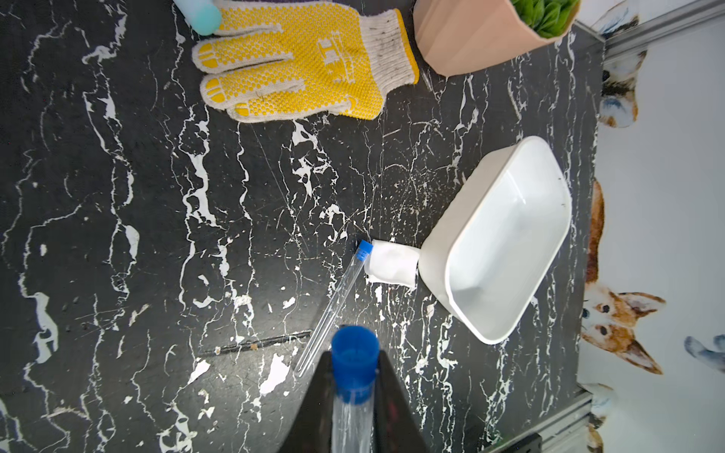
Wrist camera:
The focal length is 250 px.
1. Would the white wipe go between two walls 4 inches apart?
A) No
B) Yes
B) Yes
